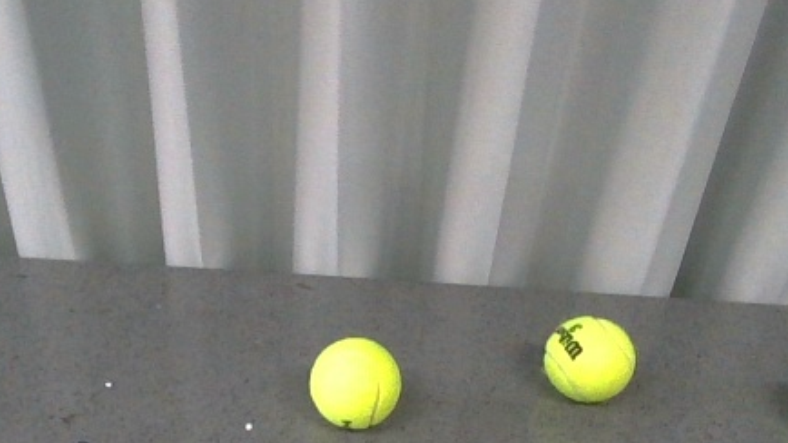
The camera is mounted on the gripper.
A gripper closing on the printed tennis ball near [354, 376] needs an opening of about 6.6 centimeters.
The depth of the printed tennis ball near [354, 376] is 51.4 centimeters.
